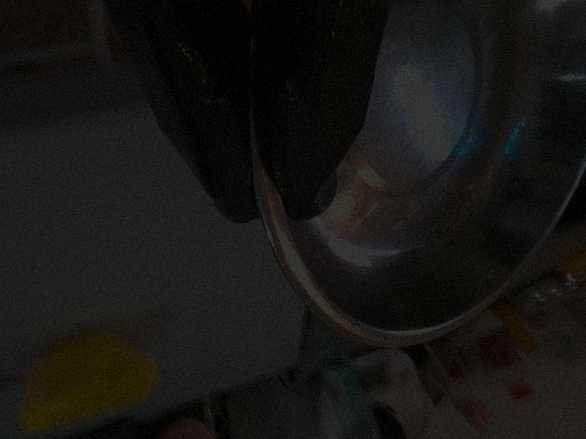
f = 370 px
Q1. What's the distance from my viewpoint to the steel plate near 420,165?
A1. 15.3 centimetres

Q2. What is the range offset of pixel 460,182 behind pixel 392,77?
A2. 4.5 centimetres

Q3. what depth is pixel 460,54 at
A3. 14.6 centimetres

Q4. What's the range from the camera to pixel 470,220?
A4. 17.5 centimetres

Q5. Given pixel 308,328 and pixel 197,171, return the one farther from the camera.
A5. Pixel 308,328

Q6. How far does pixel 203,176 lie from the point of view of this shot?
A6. 7.1 centimetres

